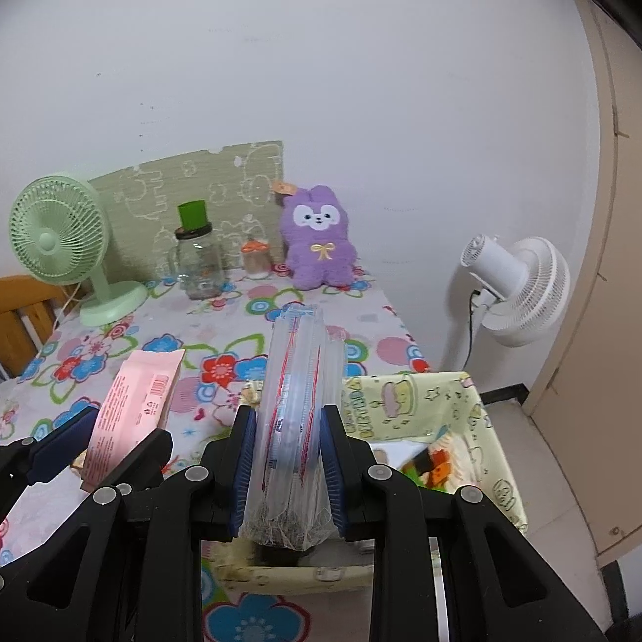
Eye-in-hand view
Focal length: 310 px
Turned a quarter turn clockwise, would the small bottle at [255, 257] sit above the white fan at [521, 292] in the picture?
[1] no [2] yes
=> [2]
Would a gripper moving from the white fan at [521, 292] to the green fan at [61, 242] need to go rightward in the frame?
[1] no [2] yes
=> [1]
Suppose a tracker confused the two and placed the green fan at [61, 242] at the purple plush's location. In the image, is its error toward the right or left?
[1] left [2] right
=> [2]
